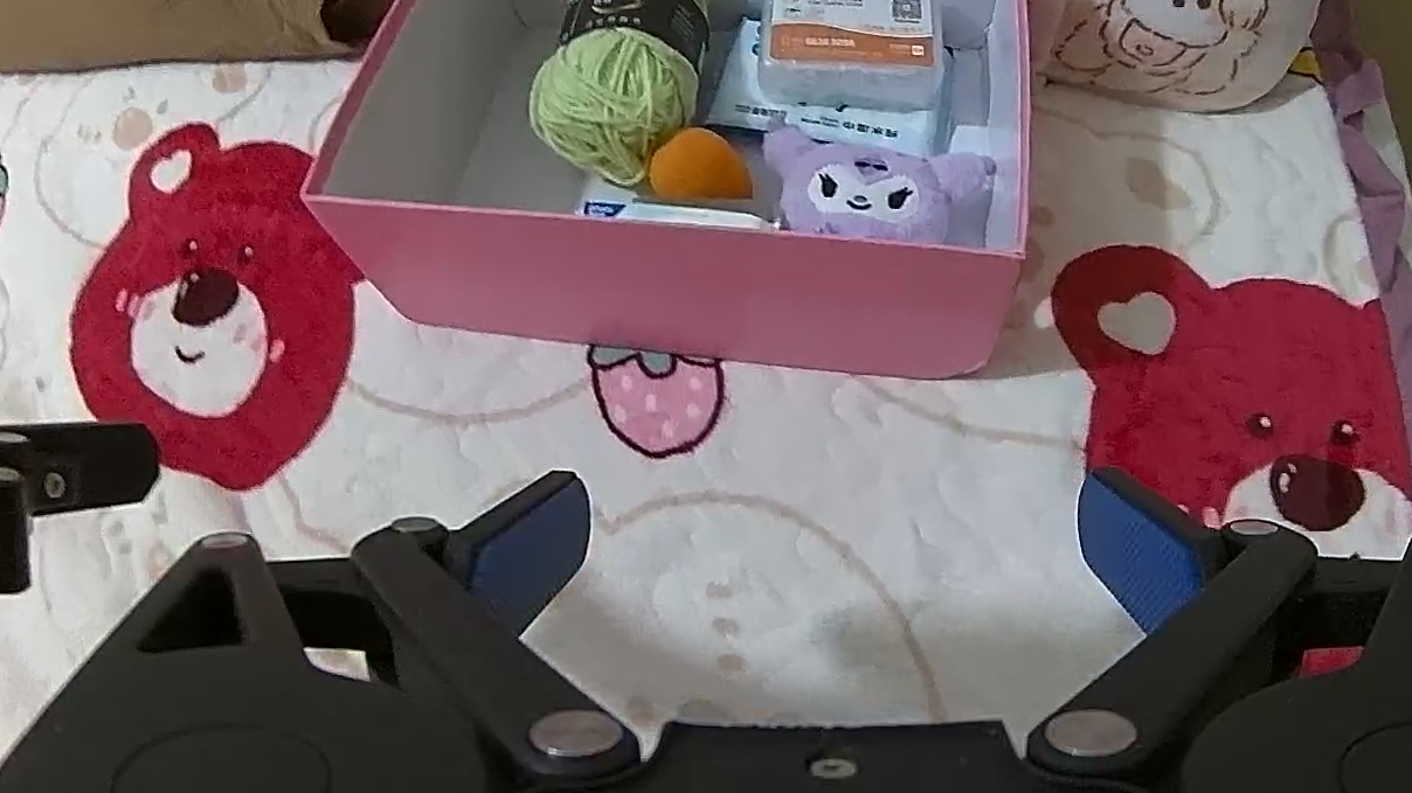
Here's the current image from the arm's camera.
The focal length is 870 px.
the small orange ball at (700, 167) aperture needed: 1.8 inches.
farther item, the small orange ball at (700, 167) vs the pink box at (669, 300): The small orange ball.
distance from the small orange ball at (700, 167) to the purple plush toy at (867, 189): 3.0 inches.
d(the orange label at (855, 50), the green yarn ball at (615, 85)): 4.4 inches.
